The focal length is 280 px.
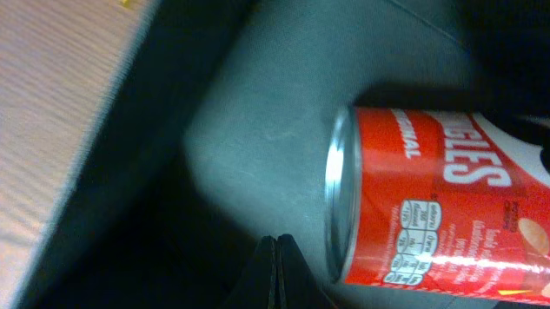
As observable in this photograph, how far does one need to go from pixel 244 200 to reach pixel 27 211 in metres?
0.137

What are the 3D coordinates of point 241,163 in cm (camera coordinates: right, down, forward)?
(-1.8, 0.5, 15.1)

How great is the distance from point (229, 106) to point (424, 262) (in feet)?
0.355

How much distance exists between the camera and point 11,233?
0.175m

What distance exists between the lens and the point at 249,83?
5.62 inches

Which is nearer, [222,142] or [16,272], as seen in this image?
[222,142]

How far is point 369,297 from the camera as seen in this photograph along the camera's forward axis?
160 millimetres

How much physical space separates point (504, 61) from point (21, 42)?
9.64 inches

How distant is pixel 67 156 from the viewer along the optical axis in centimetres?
16.1

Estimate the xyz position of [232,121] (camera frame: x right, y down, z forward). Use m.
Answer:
(-0.022, -0.017, 0.147)

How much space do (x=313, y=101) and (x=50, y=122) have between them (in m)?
0.148

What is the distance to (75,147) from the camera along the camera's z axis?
15.9 centimetres

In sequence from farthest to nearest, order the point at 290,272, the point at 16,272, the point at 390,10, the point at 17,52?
the point at 16,272, the point at 17,52, the point at 390,10, the point at 290,272

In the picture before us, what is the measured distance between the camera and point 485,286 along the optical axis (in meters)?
0.088

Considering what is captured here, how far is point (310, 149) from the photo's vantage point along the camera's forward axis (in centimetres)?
14.7

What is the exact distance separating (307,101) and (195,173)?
71 millimetres

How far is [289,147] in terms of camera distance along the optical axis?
0.147 m

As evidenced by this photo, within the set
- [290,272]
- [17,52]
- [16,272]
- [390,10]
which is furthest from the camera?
[16,272]

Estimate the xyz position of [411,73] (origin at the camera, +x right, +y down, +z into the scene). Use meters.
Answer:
(0.066, -0.039, 0.136)

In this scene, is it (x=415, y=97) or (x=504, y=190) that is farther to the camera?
(x=415, y=97)

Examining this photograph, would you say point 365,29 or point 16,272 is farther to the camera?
point 16,272

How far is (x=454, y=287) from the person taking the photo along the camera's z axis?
91mm

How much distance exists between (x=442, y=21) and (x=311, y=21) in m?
0.060
